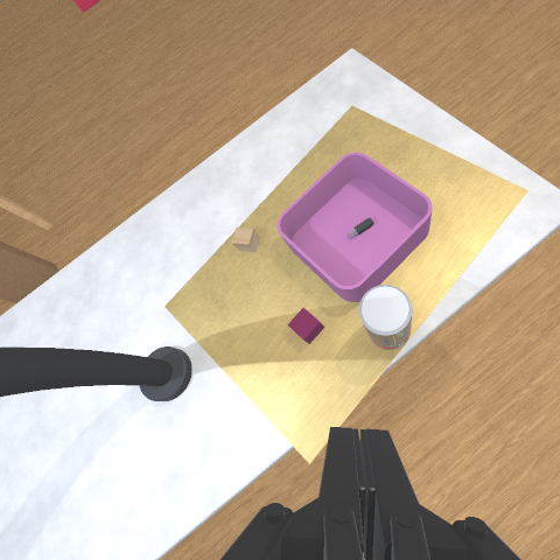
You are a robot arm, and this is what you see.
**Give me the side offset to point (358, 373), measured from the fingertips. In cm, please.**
2.3 cm right.

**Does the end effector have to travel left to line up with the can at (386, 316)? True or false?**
False.

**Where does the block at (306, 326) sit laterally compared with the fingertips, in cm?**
5.8 cm left.

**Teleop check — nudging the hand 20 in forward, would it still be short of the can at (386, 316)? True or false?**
False.

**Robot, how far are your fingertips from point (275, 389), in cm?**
43.9 cm.

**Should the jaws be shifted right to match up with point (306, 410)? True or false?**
False.

